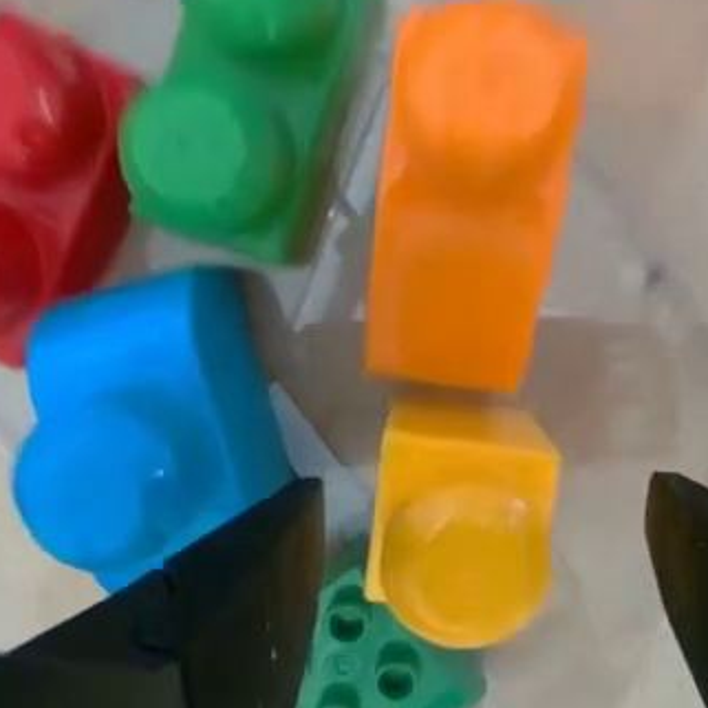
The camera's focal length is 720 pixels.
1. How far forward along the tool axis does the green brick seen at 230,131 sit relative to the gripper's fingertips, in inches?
~0.9 inches
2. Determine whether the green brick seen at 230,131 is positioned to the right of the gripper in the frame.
no
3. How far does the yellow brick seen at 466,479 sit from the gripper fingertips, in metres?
~0.004 metres
